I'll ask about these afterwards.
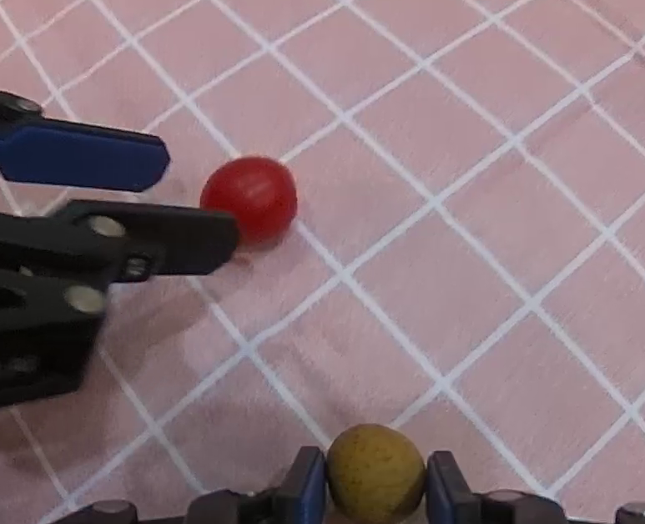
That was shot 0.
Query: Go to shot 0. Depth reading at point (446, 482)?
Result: 117 millimeters
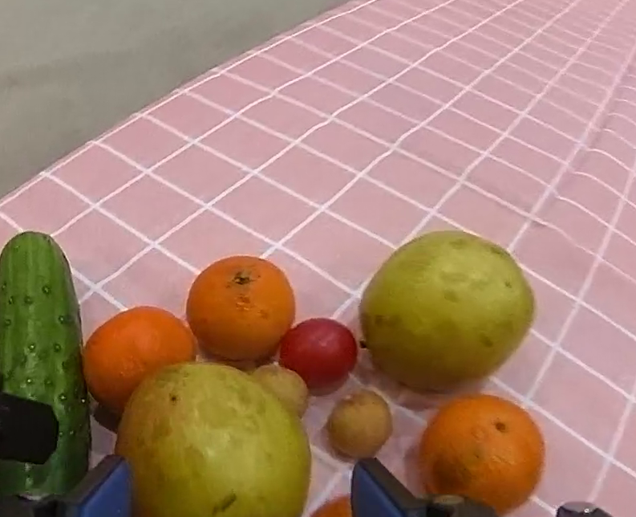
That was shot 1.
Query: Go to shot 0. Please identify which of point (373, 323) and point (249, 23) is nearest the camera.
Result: point (373, 323)
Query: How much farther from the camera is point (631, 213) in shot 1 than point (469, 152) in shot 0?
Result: 145 millimeters
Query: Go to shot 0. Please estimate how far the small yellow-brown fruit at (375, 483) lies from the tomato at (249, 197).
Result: 94 millimeters
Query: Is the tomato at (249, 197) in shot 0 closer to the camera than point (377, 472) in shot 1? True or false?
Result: false
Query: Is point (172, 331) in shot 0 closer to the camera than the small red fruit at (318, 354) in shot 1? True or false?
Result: true
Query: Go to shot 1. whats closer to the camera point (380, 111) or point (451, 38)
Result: point (380, 111)
